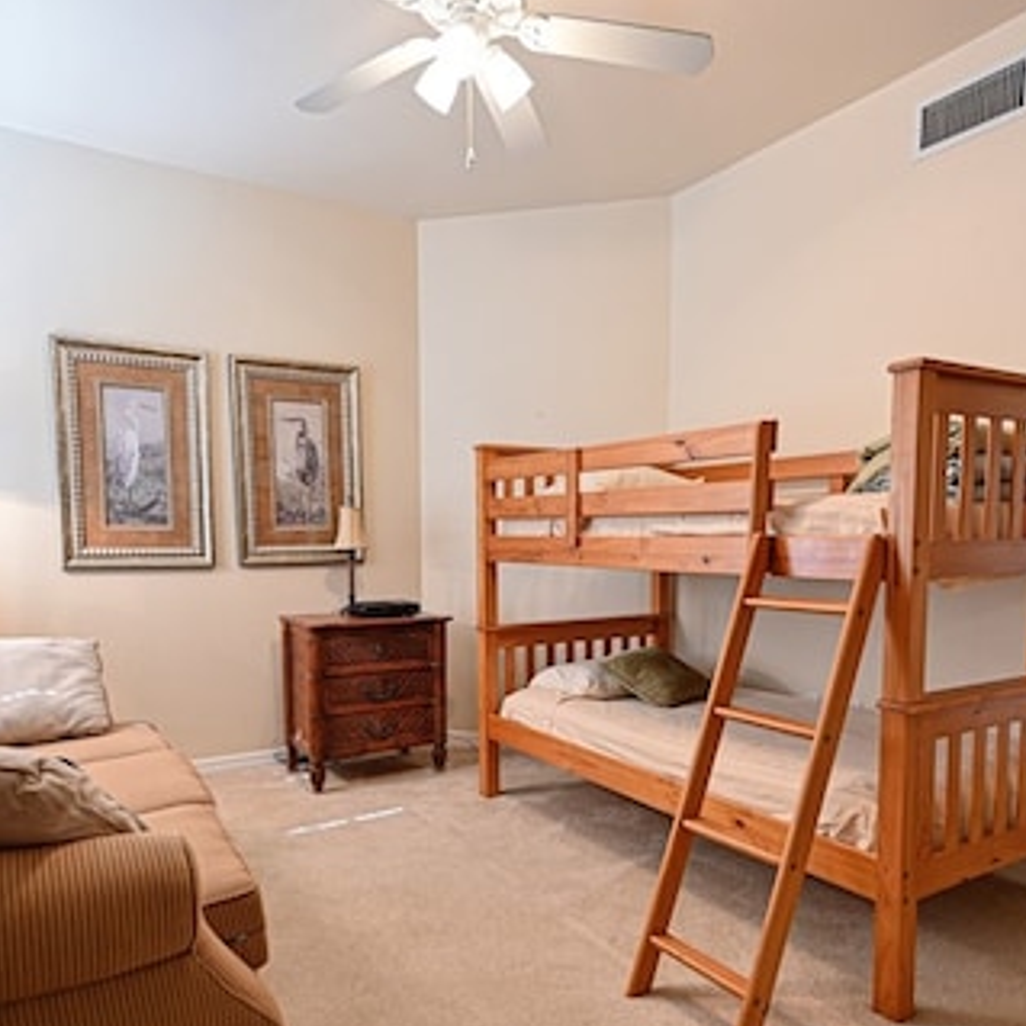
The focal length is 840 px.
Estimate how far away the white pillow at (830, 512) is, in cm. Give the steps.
Edges: (771, 514), (887, 514)
Actual span ≈ 30.9 cm
Span in the image = 887 - 771 = 116 px
Depth = focal length * actual span / span in the image = 840 * 30.9 / 116 = 223.8 cm
